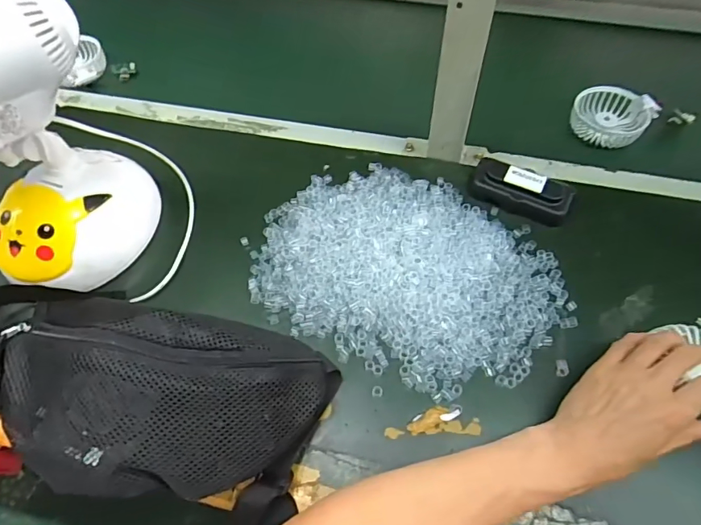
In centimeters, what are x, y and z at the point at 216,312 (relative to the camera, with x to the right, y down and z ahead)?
(-13.3, 5.0, 46.0)

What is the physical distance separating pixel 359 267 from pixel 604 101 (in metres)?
0.42

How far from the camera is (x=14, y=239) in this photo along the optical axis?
0.45 m

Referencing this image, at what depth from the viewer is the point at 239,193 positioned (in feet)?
1.76

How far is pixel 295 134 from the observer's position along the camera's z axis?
1.951 feet

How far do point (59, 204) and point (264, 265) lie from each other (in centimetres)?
20.6

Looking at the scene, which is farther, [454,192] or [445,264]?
[454,192]

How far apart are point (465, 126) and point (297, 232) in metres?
0.22

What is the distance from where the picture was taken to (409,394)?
411 millimetres

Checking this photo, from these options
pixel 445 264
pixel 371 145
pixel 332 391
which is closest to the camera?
pixel 332 391

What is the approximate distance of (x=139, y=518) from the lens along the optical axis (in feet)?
3.31

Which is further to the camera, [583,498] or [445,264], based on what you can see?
[445,264]

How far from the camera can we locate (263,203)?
1.723ft

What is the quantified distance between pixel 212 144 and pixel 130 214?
0.14m

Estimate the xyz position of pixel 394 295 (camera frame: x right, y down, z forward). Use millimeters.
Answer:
(42, 32, 441)

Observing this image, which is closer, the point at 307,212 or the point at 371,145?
the point at 307,212

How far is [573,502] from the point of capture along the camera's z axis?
36.1 cm

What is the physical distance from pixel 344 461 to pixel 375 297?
0.484 feet

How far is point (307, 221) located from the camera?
49.8 cm

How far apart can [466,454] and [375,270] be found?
182 millimetres

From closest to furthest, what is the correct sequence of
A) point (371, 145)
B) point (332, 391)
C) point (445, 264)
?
point (332, 391), point (445, 264), point (371, 145)

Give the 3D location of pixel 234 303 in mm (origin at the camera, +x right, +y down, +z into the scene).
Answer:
(-116, 41, 462)

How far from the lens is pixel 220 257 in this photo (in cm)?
49.3
